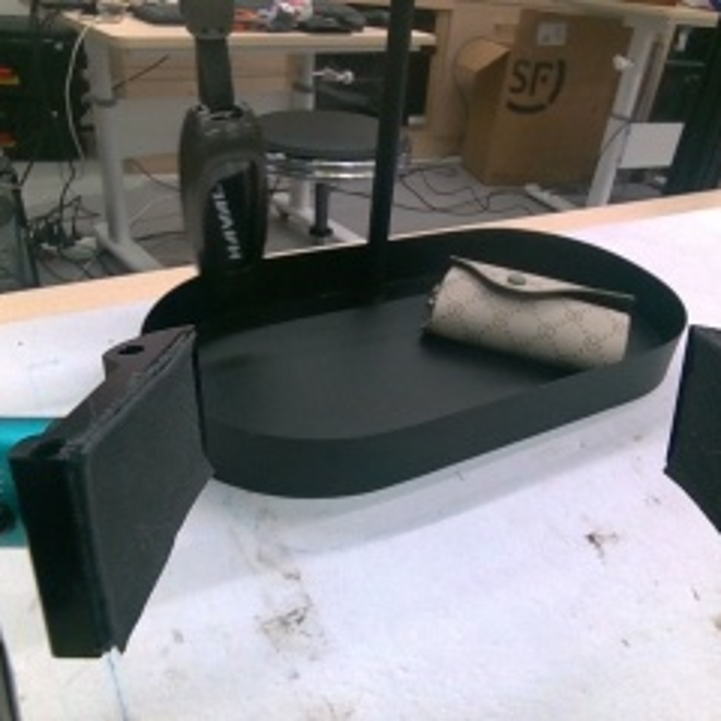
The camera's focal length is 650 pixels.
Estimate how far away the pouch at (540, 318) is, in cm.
34.0
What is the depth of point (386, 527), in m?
0.244
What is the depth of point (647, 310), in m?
0.388
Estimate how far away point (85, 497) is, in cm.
6.8
